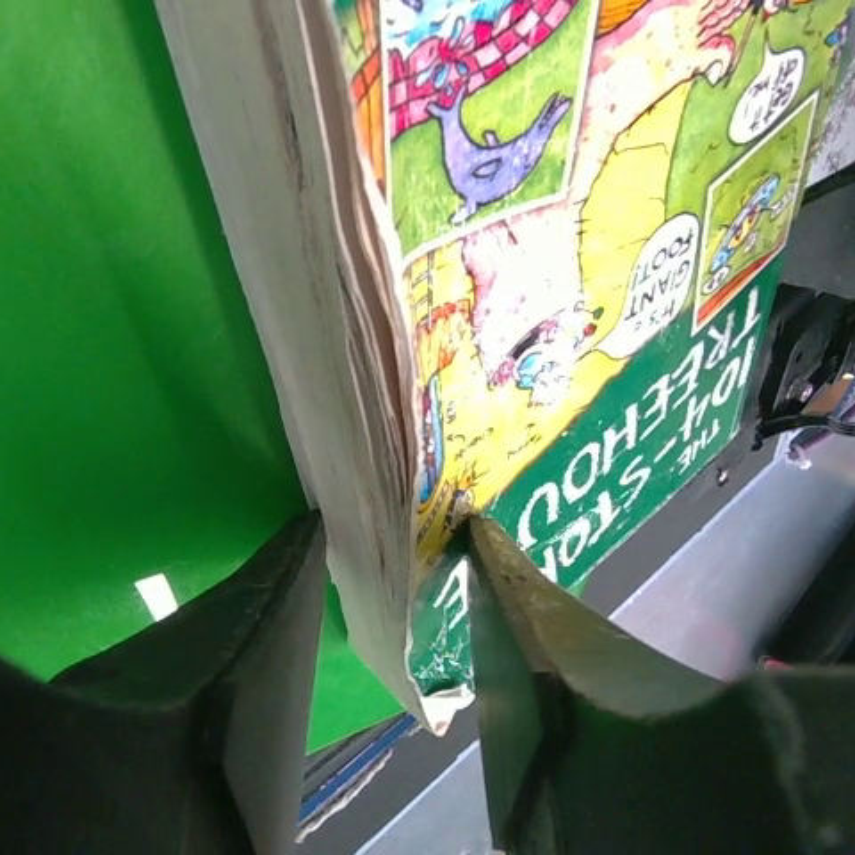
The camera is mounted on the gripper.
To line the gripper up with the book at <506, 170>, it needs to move 1.6 cm right.
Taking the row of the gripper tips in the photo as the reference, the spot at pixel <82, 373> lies above it.
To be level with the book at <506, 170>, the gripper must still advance 1.2 cm.
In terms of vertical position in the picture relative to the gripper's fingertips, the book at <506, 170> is further up.
